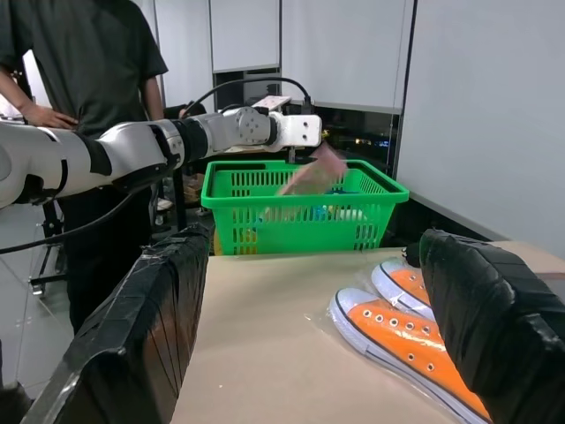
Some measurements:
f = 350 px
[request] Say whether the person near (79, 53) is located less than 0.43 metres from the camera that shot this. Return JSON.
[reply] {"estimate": false}
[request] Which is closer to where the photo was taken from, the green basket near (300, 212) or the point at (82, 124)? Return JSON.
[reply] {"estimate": "green basket near (300, 212)"}
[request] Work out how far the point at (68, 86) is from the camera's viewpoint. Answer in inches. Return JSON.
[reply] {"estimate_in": 39.9}
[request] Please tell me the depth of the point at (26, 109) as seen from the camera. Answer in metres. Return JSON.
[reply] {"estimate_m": 1.021}
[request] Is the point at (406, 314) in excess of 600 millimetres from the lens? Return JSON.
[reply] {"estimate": false}
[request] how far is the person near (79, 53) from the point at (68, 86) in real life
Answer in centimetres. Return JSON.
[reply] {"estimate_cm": 10.0}
